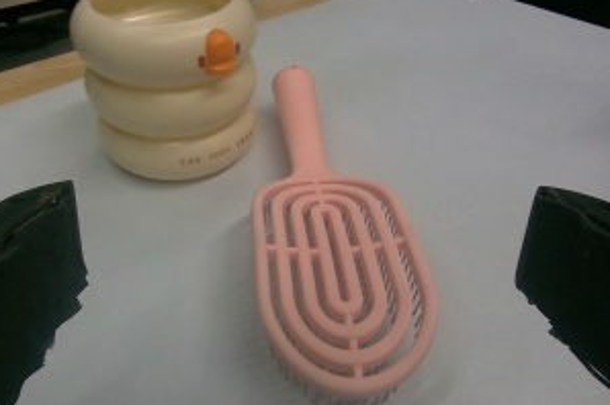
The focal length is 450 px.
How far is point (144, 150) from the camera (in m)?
0.257
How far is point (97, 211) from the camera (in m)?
0.258
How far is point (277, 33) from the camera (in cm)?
44.5
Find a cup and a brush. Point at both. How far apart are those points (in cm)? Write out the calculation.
Cup: at (164, 72), depth ≈ 22.2 cm
Brush: at (340, 287), depth ≈ 18.9 cm
Gap across the image ≈ 12.9 cm
Depth gap = 22.2 - 18.9 = 3.3 cm
Total distance = √(gap across the image² + depth gap²) = √(12.9² + 3.3²) = 13.3 cm
